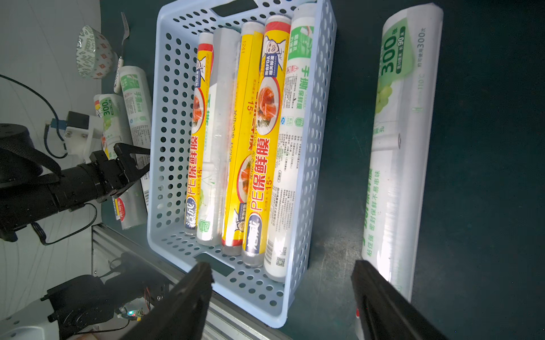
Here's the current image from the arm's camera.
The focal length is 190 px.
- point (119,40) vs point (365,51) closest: point (365,51)
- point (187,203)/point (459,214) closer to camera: point (459,214)
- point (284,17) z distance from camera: 0.236 m
